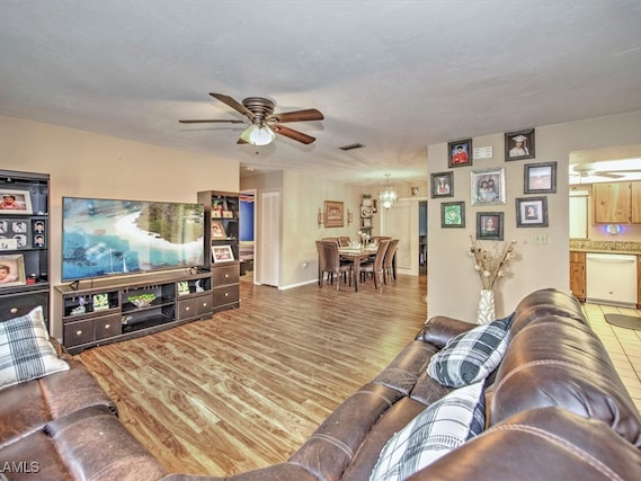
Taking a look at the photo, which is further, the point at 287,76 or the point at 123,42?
the point at 287,76

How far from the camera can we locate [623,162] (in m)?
4.02

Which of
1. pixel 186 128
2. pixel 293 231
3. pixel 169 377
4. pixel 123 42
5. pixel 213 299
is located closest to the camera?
pixel 123 42

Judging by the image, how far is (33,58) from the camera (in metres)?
1.97

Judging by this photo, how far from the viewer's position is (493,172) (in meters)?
3.58

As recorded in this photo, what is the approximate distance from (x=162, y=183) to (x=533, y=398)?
4578mm

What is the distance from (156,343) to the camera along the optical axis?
342cm

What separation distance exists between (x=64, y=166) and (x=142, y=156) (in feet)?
2.75

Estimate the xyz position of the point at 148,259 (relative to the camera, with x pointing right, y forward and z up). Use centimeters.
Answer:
(-218, 388, -24)

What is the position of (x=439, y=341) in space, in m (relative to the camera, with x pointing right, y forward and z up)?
(0.85, 2.17, -0.72)

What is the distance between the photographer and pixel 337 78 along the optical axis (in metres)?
2.22

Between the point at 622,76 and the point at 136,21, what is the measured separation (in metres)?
3.17

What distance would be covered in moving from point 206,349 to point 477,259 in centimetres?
320

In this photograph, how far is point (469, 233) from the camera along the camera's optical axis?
12.4ft

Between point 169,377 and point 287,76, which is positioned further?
point 169,377

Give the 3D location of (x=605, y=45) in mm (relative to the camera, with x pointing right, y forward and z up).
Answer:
(1693, 1796, 1156)

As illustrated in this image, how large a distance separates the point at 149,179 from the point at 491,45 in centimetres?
404

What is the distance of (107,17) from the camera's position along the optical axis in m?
1.58

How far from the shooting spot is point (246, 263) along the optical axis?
26.5ft

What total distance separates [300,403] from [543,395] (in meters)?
1.93

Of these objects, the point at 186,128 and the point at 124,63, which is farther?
the point at 186,128

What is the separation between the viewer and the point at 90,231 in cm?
340

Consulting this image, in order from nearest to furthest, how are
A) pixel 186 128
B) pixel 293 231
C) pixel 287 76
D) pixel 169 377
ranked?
pixel 287 76 → pixel 169 377 → pixel 186 128 → pixel 293 231
